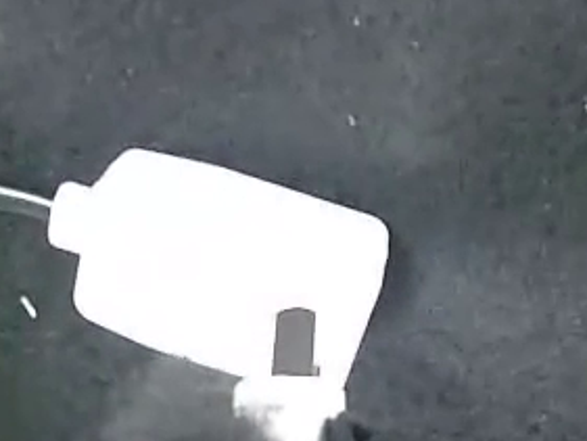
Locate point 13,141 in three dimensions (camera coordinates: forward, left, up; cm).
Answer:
(16.5, 4.7, 1.3)

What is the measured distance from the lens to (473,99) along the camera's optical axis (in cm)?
15.7

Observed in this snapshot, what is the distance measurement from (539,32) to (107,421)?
11.1cm

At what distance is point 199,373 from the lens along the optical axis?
184 mm

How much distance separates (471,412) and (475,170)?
0.052 meters

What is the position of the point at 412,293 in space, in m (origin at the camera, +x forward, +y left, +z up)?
(0.174, -0.022, -0.013)

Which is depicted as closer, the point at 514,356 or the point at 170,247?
the point at 170,247

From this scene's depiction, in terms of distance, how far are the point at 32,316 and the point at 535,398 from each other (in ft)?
0.322

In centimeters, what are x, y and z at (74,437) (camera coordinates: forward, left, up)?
(19.3, 4.5, -4.4)

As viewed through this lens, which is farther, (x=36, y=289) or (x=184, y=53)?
(x=36, y=289)

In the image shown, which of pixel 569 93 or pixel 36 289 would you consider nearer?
pixel 569 93

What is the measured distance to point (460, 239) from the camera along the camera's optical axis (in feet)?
0.552

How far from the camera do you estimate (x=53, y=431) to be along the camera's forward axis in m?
0.193

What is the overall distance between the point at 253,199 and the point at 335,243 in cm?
1.5

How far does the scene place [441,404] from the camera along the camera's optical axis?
7.24 inches

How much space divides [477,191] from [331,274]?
3.1cm

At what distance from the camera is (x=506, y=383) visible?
181 mm

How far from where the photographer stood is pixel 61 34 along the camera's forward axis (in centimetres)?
15.7

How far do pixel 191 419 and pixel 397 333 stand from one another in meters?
0.046

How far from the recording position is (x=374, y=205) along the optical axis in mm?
167

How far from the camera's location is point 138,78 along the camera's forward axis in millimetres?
159
